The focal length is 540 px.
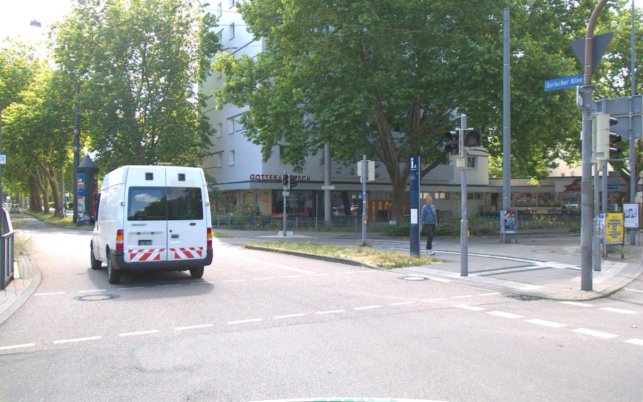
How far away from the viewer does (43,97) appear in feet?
176

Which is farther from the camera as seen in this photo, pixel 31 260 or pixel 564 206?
pixel 564 206

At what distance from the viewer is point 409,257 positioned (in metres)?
15.5

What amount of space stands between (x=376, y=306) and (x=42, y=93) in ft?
158

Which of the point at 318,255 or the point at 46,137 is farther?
the point at 46,137

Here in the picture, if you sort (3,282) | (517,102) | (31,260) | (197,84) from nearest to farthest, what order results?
1. (3,282)
2. (31,260)
3. (517,102)
4. (197,84)

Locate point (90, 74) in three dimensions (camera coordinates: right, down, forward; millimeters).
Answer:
(-19608, -9742, 44972)

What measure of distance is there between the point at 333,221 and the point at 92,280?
2900 centimetres

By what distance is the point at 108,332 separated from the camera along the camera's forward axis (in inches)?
275

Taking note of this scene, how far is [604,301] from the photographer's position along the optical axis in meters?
9.24

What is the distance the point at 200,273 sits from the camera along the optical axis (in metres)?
11.4

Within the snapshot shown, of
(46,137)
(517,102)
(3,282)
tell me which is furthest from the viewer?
(46,137)

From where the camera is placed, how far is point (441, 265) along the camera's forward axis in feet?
46.3

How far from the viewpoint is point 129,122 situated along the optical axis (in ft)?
149

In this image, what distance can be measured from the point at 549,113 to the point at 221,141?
33370 millimetres

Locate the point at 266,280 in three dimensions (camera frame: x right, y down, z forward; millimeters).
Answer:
(-1315, 1721, 11759)

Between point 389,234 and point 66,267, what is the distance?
17.6 m

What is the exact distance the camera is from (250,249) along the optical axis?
21009 millimetres

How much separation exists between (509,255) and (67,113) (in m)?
46.5

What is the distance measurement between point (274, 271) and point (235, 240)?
1359cm

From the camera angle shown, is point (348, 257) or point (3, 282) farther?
point (348, 257)

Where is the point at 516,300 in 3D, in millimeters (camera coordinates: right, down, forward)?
(3305, 1710, 9396)

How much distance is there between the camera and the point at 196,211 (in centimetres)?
1148
